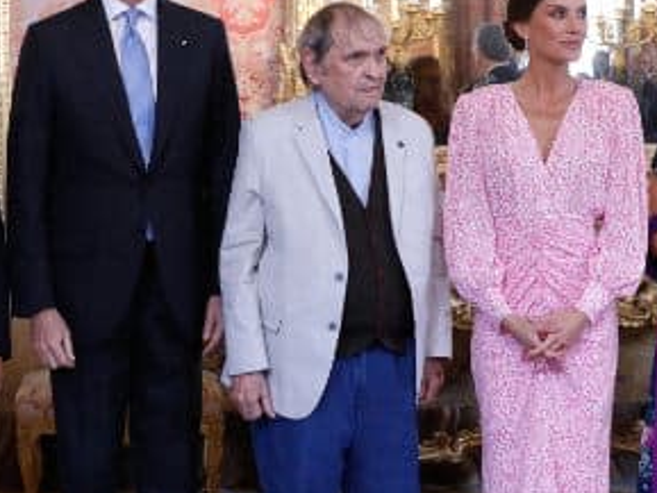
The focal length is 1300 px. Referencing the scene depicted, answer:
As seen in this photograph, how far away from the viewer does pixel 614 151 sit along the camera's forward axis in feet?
8.63

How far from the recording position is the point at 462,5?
4556 millimetres

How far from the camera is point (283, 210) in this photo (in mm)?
2474

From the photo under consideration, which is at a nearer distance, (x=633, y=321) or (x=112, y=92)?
(x=112, y=92)

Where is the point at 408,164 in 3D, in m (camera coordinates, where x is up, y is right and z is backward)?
(0.16, 0.15, -2.54)

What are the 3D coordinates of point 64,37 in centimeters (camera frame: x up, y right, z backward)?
(42, -54, -261)

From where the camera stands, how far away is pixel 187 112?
104 inches

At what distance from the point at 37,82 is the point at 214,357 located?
1.88m

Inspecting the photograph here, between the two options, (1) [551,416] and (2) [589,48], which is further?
(2) [589,48]

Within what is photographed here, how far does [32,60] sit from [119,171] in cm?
29

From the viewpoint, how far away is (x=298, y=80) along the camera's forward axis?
4.57 metres

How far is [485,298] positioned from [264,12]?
2.30 m

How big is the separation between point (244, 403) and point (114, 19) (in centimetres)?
82

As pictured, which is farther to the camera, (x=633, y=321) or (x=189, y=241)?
(x=633, y=321)

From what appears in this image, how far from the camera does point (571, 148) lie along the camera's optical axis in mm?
2604

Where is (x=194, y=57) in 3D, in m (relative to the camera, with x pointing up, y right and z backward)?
(0.39, -0.28, -2.66)

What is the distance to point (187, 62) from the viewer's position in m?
2.65

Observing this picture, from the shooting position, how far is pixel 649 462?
2.77 metres

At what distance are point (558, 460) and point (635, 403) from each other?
2020 mm

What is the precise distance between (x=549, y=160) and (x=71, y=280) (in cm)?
98

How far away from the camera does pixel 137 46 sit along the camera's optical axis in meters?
2.64
